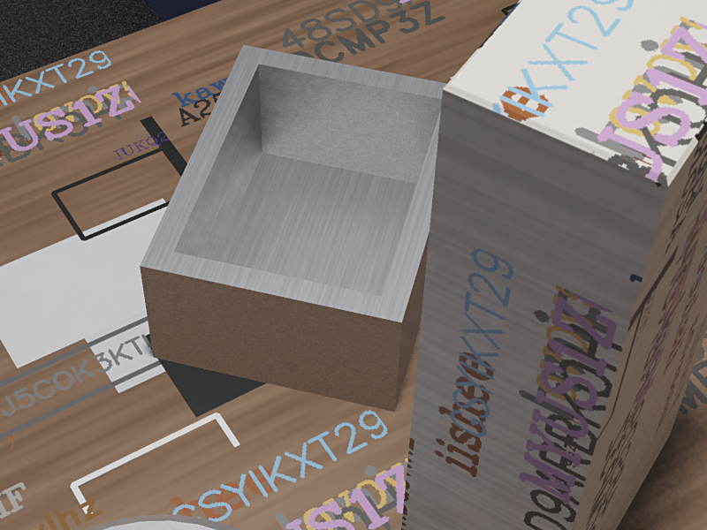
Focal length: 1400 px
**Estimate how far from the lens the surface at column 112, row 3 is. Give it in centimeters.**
Roughly 176.6 cm

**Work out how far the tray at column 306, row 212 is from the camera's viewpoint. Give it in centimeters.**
Roughly 43.2 cm

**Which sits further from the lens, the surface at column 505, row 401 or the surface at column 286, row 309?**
The surface at column 286, row 309

